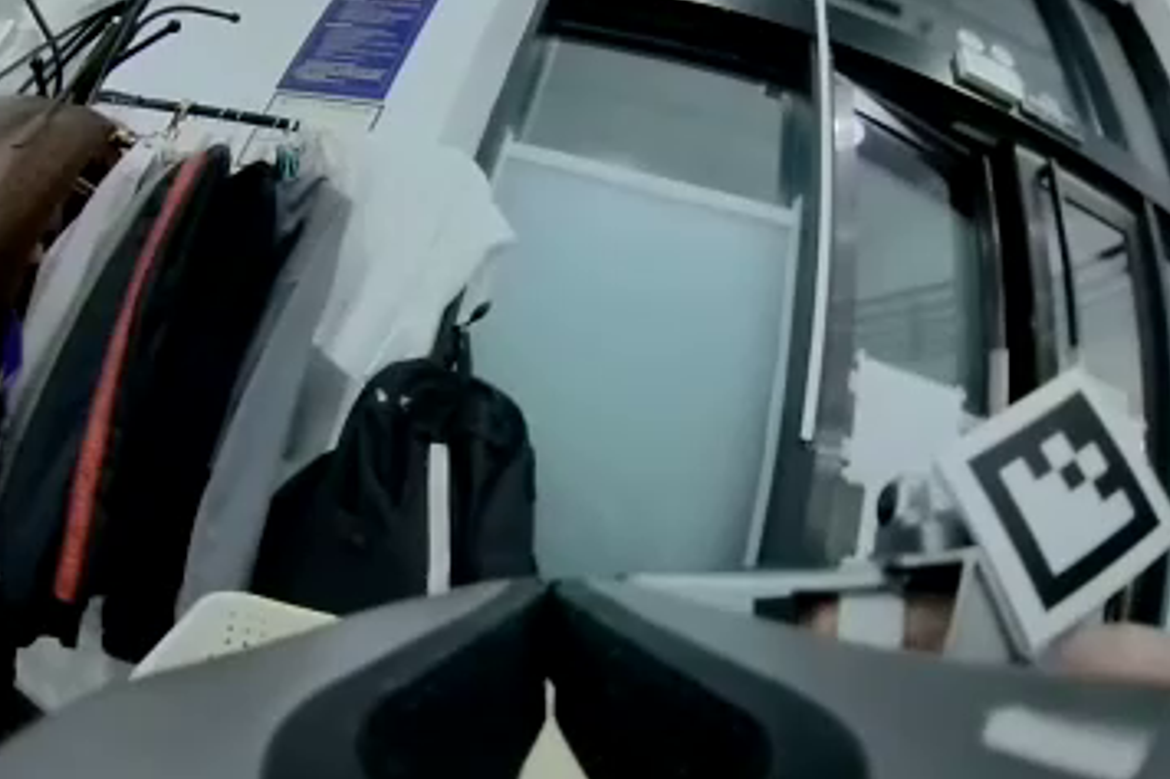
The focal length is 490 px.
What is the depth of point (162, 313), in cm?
55.2
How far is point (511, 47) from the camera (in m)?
1.299
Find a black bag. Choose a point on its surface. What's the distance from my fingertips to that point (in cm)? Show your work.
Where the fingertips would meet: pixel (570, 561), depth: about 11.0 cm
Black bag: pixel (350, 543), depth: about 45.9 cm
Ahead = object depth - fingertip depth = 45.9 - 11.0 = 34.9 cm
Right of the fingertips: about -19.6 cm
Down from the fingertips: about 15.8 cm
Total distance = sqrt(ahead^2 + right^2 + down^2) = sqrt(34.9^2 + (-19.6)^2 + 15.8^2) = 43.0 cm
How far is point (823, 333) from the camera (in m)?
1.107
